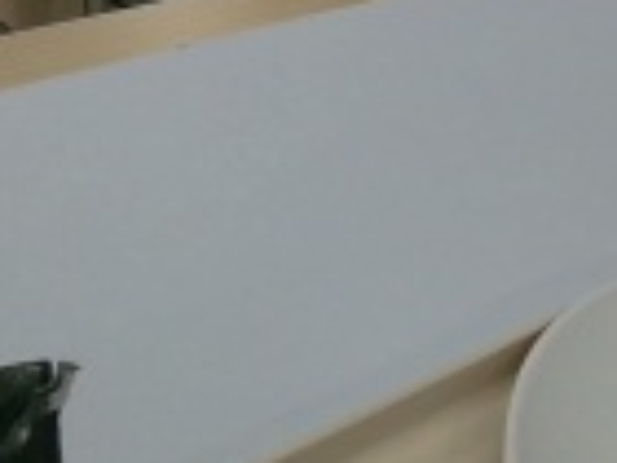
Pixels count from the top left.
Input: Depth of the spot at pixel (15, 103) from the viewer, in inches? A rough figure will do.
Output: 16
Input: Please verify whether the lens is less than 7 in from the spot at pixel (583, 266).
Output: no
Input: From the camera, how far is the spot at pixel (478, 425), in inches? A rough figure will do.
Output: 10
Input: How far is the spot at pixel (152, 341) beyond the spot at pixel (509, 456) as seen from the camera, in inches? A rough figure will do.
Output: 2
